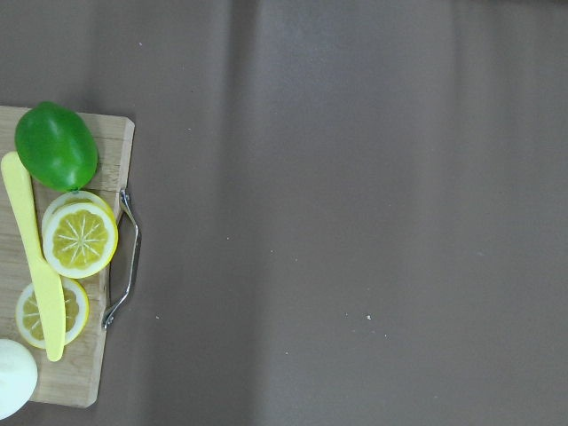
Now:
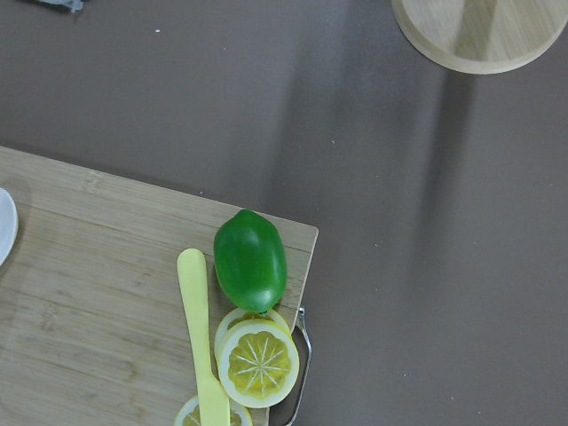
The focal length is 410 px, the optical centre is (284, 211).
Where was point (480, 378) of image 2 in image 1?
[295, 228]
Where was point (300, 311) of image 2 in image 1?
[122, 194]
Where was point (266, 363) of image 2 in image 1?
[86, 237]
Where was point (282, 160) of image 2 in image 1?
[96, 66]
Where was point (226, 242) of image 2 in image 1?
[23, 128]
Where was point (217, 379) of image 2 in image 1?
[46, 260]
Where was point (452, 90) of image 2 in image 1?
out of view
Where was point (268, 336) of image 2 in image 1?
[85, 214]
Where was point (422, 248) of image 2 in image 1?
[230, 124]
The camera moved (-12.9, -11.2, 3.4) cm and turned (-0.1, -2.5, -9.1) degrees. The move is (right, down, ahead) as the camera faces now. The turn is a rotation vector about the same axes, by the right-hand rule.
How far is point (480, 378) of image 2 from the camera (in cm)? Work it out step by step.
Match in image 1: (295, 228)
Lens distortion: small
Corrected for the turn = (295, 228) rotated by (0.1, 2.5, 9.1) degrees = (310, 230)
Parallax in x = 310 - 480 = -170 px
Pixels from centre = 310 - 284 = 26 px
Depth = (focal length * move right - pixels from centre * move ahead) / parallax = (410 * (-12.9) - 26 * 3.4) / (-170) = (-5289 - 88.4) / (-170) = -5377.4 / (-170) = 31.6 cm
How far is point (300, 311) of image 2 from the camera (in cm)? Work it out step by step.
Match in image 1: (122, 194)
Lens distortion: small
Corrected for the turn = (122, 194) rotated by (0.1, 2.5, 9.1) degrees = (147, 170)
Parallax in x = 147 - 300 = -153 px
Pixels from centre = 147 - 284 = -137 px
Depth = (focal length * move right - pixels from centre * move ahead) / parallax = (410 * (-12.9) - (-137) * 3.4) / (-153) = (-5289 - (-465.8)) / (-153) = -4823.2 / (-153) = 31.5 cm
